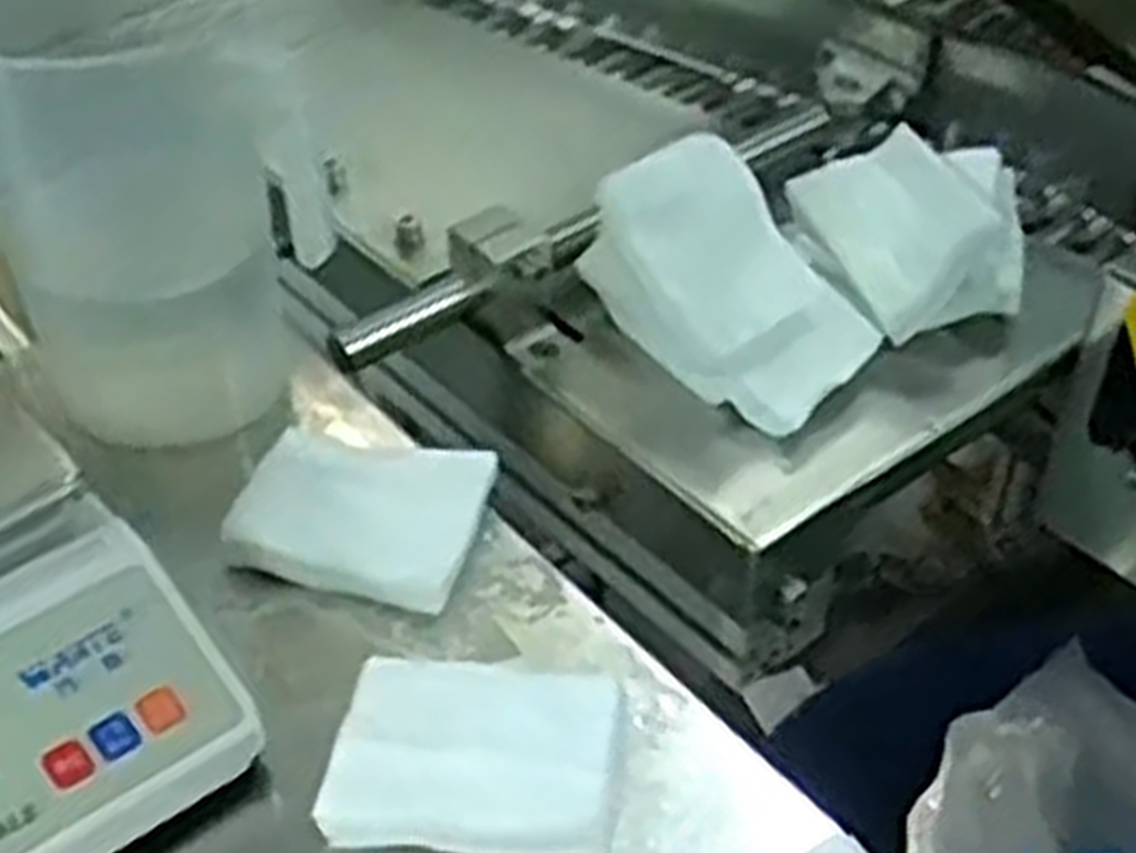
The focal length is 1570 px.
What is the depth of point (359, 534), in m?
0.580
